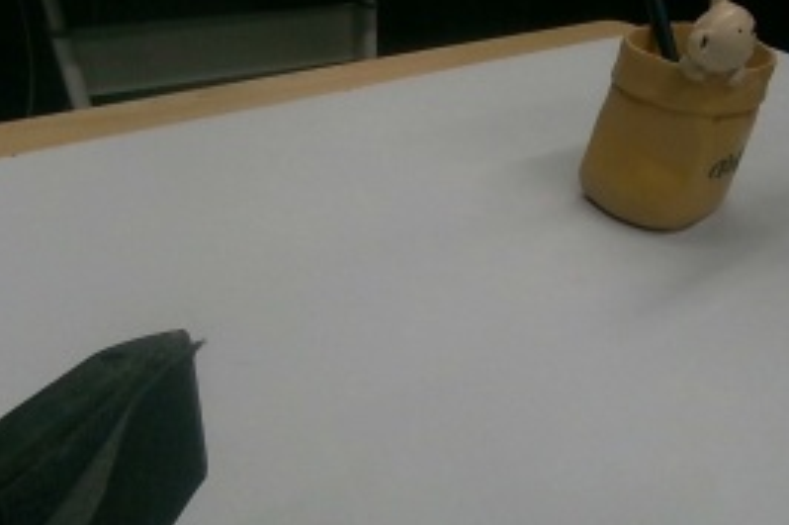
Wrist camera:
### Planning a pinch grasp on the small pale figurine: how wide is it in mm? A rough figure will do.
Around 27 millimeters, I'd say.

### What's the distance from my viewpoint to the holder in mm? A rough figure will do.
Depth: 290 millimeters.

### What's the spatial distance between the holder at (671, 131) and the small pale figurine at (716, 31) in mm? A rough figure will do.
~46 millimeters

